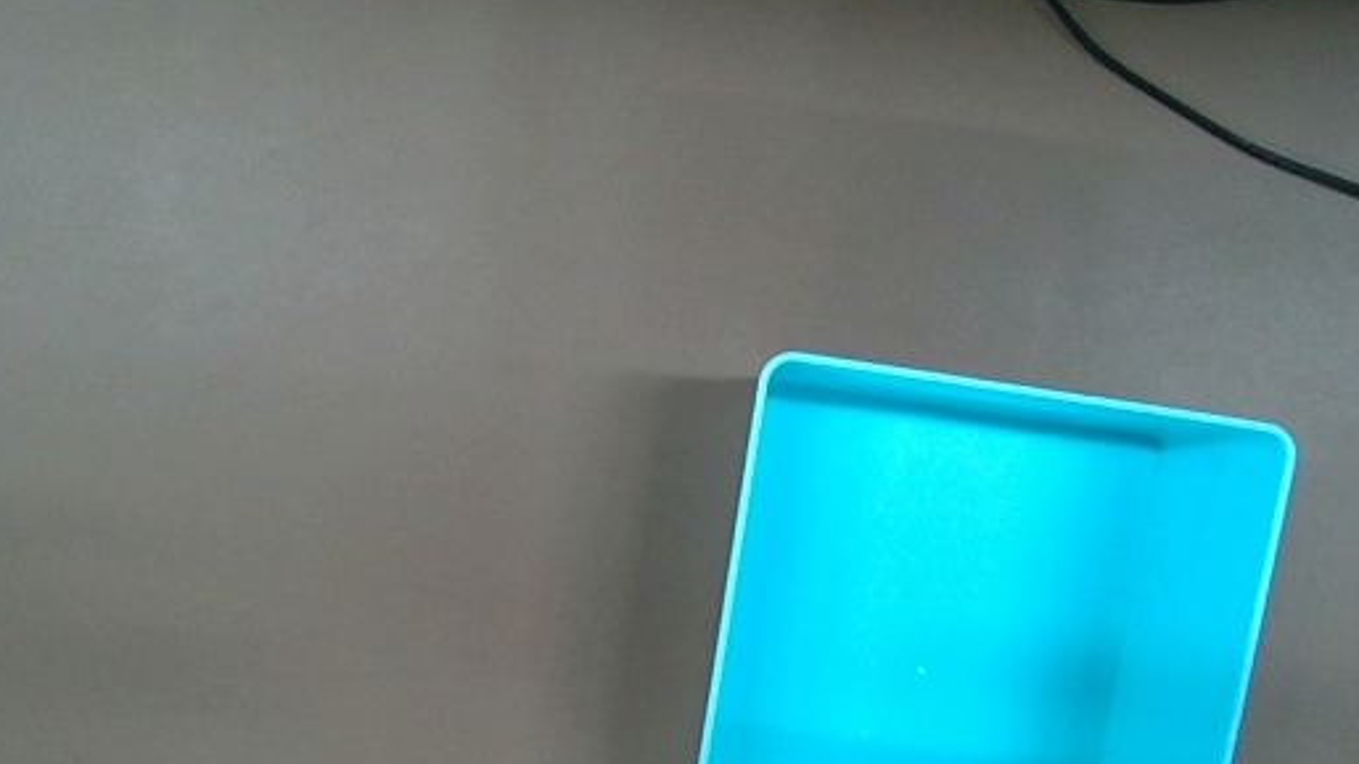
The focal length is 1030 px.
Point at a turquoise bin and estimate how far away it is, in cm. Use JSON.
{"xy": [998, 588], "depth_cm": 54.7}
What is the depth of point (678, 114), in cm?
53.4
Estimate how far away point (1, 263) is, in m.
0.55
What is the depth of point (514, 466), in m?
0.55
